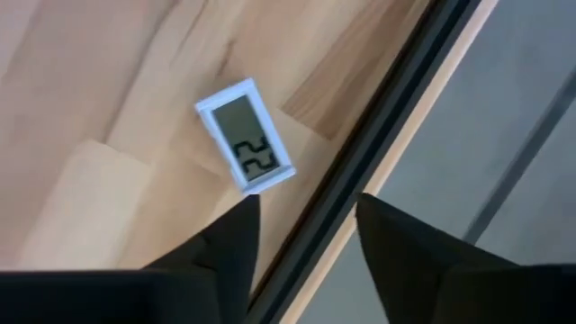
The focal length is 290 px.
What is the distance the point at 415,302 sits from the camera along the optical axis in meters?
0.068

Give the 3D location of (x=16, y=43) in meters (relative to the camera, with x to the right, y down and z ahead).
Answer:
(-0.144, -0.062, 0.155)

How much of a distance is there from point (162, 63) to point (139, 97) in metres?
0.024

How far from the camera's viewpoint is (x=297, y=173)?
0.201 metres

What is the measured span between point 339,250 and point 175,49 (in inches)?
6.79

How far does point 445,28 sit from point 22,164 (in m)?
0.268

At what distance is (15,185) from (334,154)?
0.195 metres

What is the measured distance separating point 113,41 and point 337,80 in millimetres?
134

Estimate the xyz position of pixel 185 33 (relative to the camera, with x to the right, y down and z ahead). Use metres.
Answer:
(-0.058, -0.073, 0.169)

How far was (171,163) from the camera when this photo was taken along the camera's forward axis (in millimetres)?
184

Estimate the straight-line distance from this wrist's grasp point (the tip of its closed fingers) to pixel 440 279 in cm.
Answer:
5.5

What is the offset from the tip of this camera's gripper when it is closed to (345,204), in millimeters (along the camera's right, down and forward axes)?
(29, 12, 87)

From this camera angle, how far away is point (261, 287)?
0.211m

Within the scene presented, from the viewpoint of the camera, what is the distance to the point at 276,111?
189 mm

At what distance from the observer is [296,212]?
8.14 inches

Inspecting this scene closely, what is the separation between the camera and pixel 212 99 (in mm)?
165

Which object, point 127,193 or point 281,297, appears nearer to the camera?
point 127,193

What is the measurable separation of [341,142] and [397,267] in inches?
5.21

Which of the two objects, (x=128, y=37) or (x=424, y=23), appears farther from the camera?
(x=424, y=23)

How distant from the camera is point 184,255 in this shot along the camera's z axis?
63 millimetres

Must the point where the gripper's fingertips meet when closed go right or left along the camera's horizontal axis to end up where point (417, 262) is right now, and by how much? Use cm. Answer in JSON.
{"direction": "right", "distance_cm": 2.0}

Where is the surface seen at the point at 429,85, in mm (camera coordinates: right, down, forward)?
(95, -49, 193)

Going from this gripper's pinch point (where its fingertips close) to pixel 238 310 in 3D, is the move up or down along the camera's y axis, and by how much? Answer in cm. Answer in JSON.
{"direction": "down", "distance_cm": 2.2}

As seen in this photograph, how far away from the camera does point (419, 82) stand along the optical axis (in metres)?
0.187
